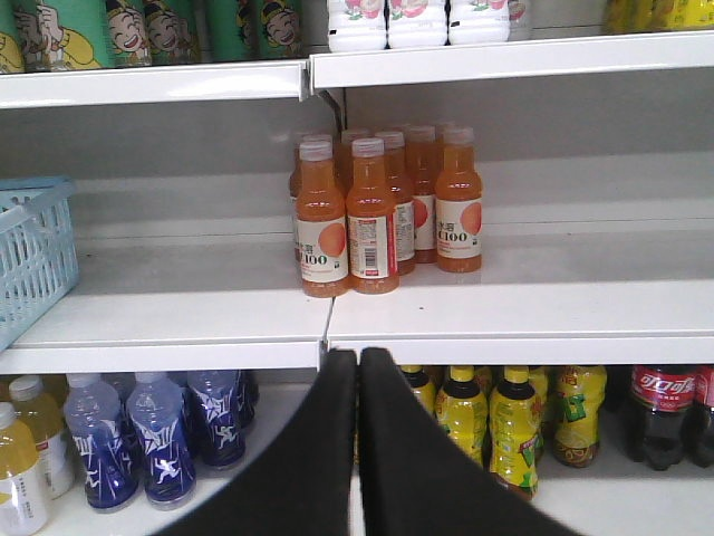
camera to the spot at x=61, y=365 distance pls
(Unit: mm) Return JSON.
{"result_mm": 636}
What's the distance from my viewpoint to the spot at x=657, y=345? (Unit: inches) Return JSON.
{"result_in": 23.0}
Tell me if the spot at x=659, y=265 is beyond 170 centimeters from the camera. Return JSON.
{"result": false}
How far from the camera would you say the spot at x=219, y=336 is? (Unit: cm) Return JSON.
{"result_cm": 63.4}
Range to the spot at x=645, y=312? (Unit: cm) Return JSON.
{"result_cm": 63.2}
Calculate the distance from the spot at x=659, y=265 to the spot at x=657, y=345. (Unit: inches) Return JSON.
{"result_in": 8.4}
